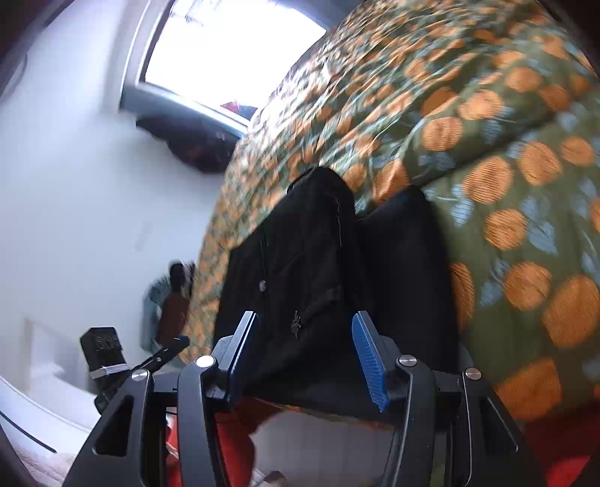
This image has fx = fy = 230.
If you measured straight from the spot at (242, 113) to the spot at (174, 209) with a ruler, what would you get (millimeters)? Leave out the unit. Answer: 1734
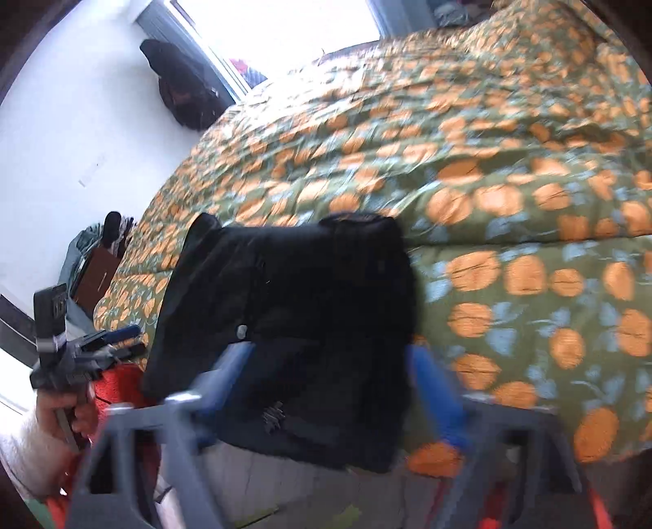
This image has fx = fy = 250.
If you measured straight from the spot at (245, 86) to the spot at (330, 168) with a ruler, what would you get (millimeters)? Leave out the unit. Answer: 3116
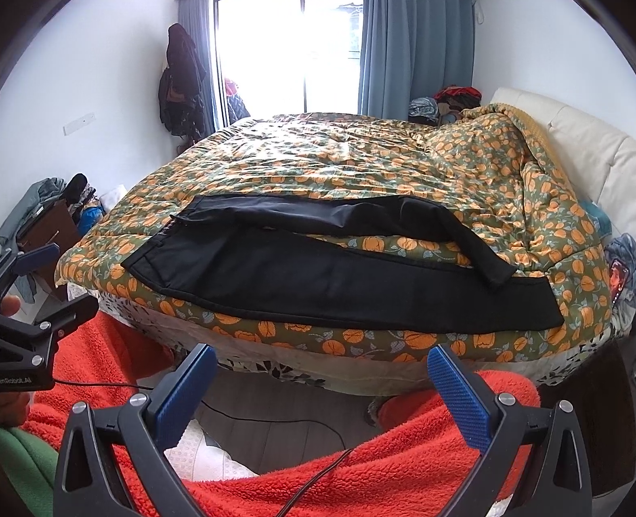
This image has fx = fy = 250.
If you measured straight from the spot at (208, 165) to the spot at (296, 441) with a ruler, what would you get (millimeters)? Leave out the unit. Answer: 1093
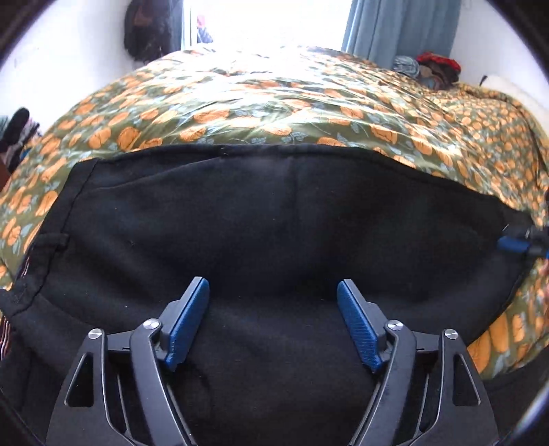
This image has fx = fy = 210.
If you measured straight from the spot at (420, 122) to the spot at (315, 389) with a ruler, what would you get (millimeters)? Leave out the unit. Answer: 608
